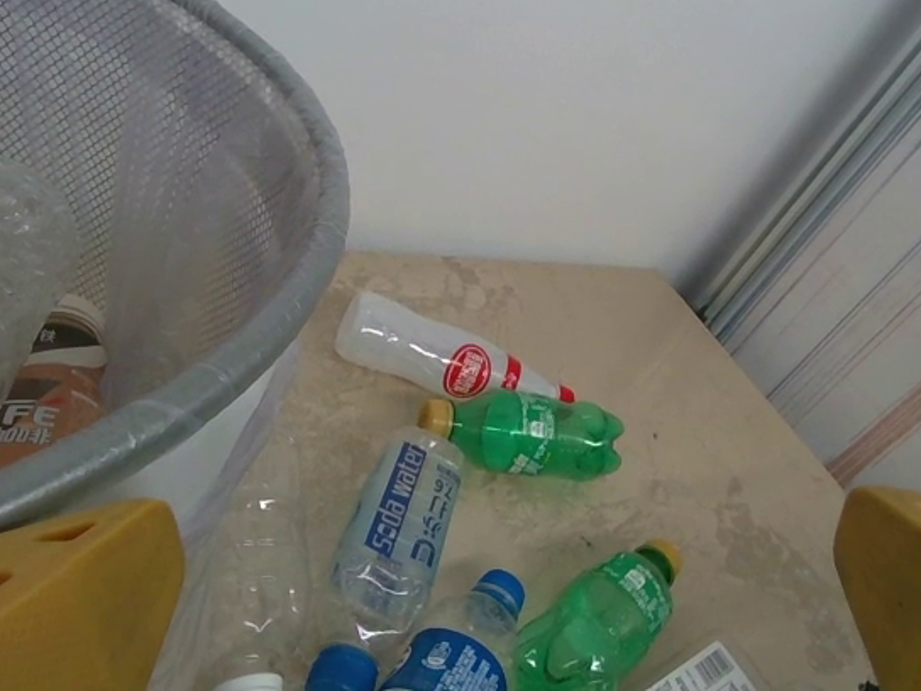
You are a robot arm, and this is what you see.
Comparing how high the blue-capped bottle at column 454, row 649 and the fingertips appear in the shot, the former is lower.
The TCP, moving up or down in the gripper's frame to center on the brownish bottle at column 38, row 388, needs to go 5.6 cm down.
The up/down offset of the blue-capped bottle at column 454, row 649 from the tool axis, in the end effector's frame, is 23.4 cm down.
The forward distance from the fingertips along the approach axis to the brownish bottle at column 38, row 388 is 10.9 cm.
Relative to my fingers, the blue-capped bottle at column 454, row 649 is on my left.
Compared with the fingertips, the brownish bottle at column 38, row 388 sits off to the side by 15.4 cm to the left.
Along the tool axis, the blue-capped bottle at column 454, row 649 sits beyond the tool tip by 14.2 cm.
